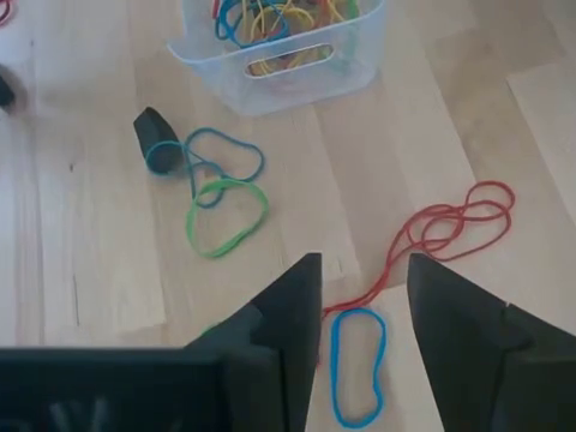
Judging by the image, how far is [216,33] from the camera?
1.092ft

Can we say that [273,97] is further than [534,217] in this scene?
Yes

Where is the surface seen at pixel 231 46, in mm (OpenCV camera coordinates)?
(-46, -140, 327)

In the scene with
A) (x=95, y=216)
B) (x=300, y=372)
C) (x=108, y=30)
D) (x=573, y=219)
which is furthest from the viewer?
(x=108, y=30)

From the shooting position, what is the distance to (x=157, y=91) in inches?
13.27

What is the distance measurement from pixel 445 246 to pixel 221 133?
0.187m

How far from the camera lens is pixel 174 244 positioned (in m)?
0.295

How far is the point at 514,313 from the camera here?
6.8 cm

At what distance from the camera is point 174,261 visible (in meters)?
0.291

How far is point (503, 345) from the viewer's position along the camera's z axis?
5.8 cm

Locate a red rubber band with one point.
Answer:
(447, 234)

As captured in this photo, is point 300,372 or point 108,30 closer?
point 300,372

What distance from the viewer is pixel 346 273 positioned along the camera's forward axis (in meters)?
0.260

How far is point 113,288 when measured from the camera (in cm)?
29.6

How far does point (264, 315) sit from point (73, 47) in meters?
0.396

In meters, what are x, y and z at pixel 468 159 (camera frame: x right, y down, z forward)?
(0.126, -0.040, 0.261)

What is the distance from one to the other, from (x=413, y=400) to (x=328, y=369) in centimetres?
5.5

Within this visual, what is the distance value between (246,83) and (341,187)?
95mm
